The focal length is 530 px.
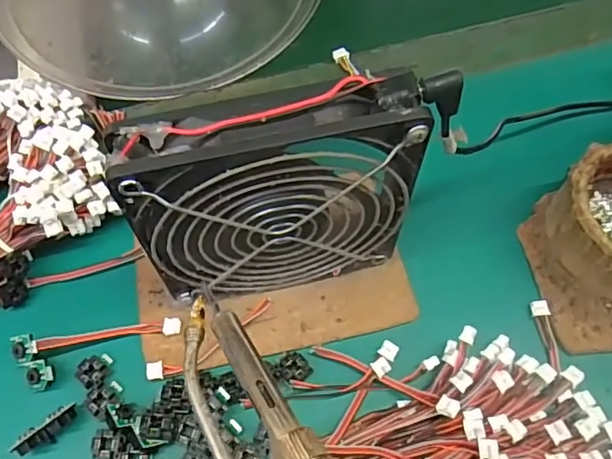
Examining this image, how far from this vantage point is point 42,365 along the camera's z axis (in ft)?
0.85

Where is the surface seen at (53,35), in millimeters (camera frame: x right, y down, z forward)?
(-143, -110, 290)

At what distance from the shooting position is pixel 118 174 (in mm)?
183

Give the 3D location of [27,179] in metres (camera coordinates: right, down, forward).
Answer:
(-0.152, -0.027, 0.278)

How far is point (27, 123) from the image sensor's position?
0.977 feet

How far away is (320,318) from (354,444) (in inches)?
2.56

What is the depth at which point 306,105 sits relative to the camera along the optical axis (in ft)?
0.62

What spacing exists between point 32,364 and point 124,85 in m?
0.18

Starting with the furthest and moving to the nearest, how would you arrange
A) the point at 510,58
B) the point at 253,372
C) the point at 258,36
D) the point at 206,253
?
the point at 510,58 > the point at 258,36 > the point at 206,253 > the point at 253,372

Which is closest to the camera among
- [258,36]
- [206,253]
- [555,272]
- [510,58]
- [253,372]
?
[253,372]

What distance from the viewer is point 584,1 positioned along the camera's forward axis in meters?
0.40

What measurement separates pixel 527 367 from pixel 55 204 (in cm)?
25.0

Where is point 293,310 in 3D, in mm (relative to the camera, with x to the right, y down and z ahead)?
(-7, 43, 281)

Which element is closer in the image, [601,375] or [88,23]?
[601,375]

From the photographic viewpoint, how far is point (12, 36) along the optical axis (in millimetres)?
264

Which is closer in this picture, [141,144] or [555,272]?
[141,144]

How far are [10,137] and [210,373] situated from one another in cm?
18.3

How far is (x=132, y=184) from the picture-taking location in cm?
18.3

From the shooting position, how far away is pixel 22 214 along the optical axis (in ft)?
0.86

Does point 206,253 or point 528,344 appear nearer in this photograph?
point 206,253

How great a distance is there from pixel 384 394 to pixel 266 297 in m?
0.08

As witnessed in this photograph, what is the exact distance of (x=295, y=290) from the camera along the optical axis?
28.8 cm

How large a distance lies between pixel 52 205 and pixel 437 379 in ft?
0.70
